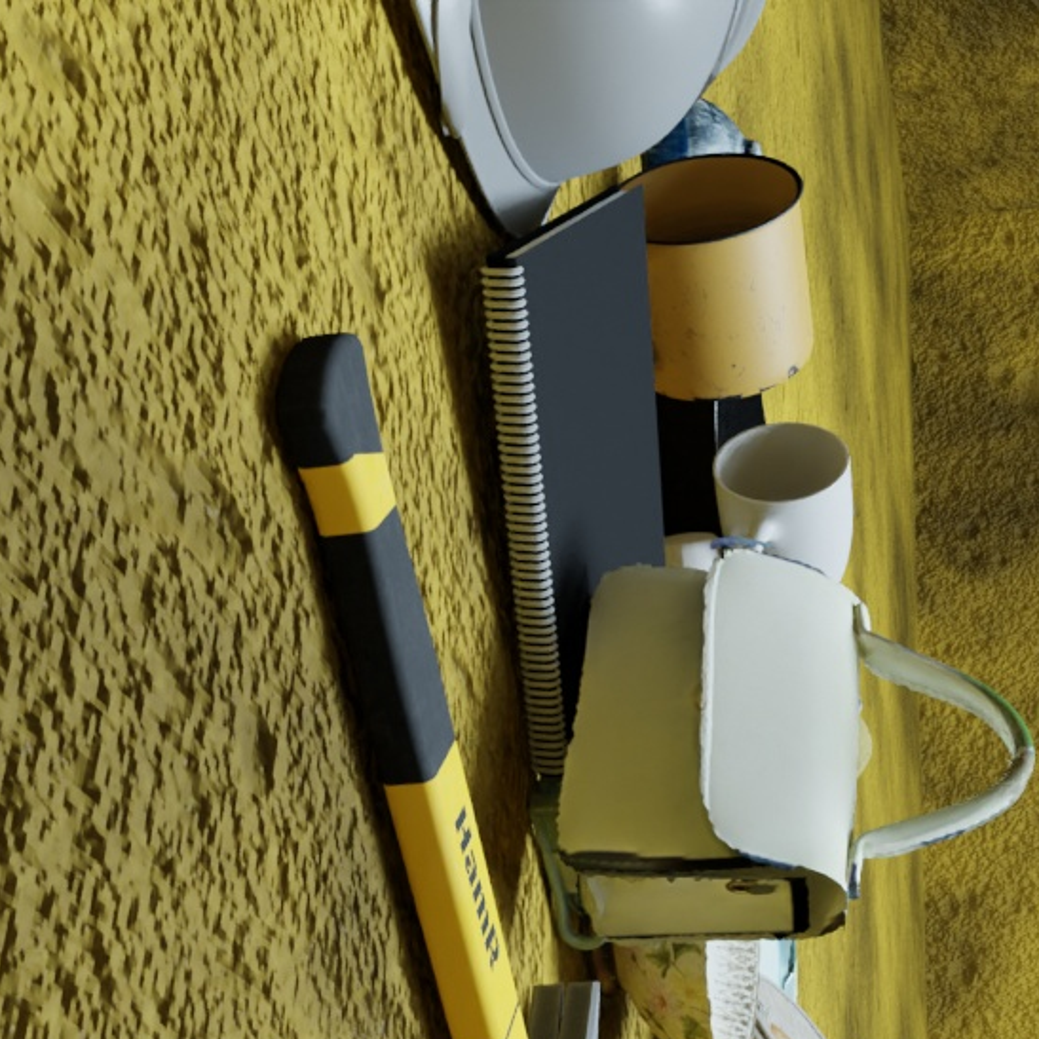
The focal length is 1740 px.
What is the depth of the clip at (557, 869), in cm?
71.6
